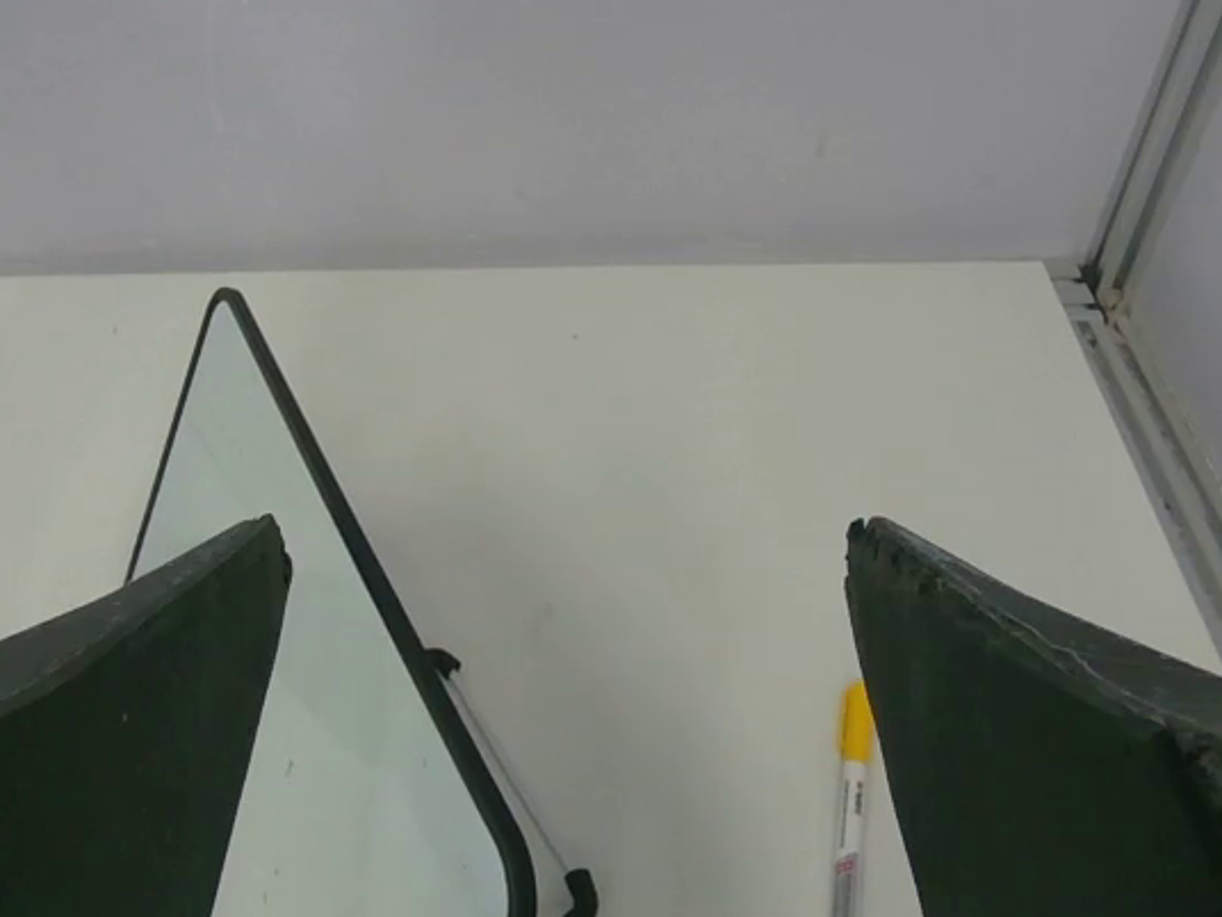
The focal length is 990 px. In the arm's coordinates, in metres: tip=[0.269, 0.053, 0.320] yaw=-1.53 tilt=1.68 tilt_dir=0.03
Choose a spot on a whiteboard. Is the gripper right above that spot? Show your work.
Whiteboard: at (343, 742)
Going straight down, the gripper lands: below the image
Error right in the image ≈ -0.079 m
Error up in the image ≈ 0.050 m
Image right, in the arm's axes = (cos(yaw), sin(yaw)) = (cos(-1.53), sin(-1.53)) = (0.041, -0.999)
Image up, in the arm's axes = (-sin(yaw), cos(yaw)) = (0.999, 0.041)
Move = error right × image right + error up × image up = -0.079 × (0.041, -0.999) + 0.050 × (0.999, 0.041) = (0.047, 0.081) m
Goal = tip + move = (0.269, 0.053) + (0.047, 0.081) = (0.316, 0.134) m
Distance to move = √(0.047² + 0.081²) = 0.094 m
Lined up (within 0.02 m)? 0.094 ≥ 0.02, so no
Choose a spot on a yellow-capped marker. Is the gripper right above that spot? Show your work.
Yellow-capped marker: at (849, 810)
Going straight down, the gripper lands: below the image
Error right in the image ≈ 0.101 m
Error up in the image ≈ 0.092 m
Image right, in the arm's axes = (cos(yaw), sin(yaw)) = (cos(-1.53), sin(-1.53)) = (0.041, -0.999)
Image up, in the arm's axes = (-sin(yaw), cos(yaw)) = (0.999, 0.041)
Move = error right × image right + error up × image up = 0.101 × (0.041, -0.999) + 0.092 × (0.999, 0.041) = (0.096, -0.097) m
Goal = tip + move = (0.269, 0.053) + (0.096, -0.097) = (0.365, -0.044) m
Distance to move = √(0.096² + (-0.097)²) = 0.136 m
Lined up (within 0.02 m)? 0.136 ≥ 0.02, so no
